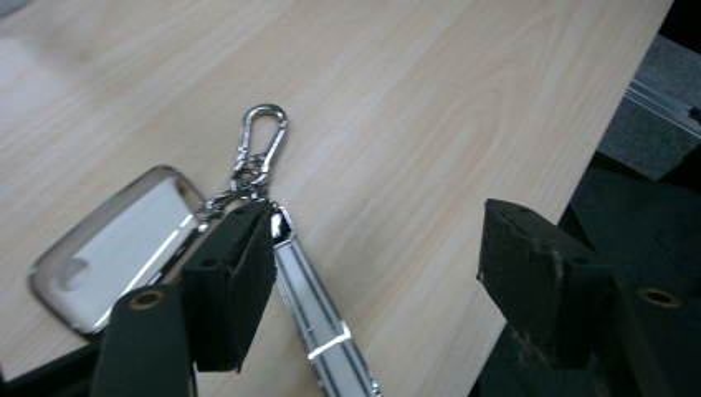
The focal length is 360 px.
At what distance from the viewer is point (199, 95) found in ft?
0.59

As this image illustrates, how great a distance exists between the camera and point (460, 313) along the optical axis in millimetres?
153

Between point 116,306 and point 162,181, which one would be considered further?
point 162,181

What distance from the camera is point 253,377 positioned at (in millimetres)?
135

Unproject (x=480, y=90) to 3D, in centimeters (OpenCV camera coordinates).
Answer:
(7.3, -6.2, 20.2)

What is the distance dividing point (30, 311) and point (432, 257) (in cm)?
16.1

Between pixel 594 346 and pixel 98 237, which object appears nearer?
pixel 594 346

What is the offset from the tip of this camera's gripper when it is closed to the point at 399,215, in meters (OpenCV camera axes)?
(0.013, 0.000, 0.054)

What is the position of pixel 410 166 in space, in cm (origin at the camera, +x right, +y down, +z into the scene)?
(3.0, -1.6, 17.8)

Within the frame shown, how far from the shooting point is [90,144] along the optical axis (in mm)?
164

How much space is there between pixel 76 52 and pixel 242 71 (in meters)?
0.08

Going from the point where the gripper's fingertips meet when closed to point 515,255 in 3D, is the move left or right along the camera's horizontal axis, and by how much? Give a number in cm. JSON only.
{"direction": "right", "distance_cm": 2.8}

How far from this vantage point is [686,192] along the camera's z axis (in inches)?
12.80

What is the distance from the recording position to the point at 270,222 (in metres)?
0.10

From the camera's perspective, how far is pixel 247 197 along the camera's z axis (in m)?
0.16

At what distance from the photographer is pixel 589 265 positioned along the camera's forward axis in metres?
0.07

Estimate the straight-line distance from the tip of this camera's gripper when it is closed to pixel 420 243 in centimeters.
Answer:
5.6

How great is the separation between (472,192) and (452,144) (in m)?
0.03

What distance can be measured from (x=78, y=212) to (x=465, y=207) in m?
0.17

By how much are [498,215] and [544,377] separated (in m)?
0.19

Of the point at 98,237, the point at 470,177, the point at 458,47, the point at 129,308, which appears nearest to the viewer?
the point at 129,308

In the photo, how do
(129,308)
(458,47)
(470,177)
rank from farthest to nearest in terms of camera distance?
1. (458,47)
2. (470,177)
3. (129,308)

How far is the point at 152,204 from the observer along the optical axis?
0.14 m

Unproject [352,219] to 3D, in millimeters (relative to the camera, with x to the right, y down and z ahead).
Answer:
(1, 9, 164)

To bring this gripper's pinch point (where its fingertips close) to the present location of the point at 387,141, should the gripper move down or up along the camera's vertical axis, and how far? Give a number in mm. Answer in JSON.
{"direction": "up", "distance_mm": 37}

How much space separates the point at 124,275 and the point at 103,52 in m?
0.12

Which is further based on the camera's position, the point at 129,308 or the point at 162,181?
the point at 162,181
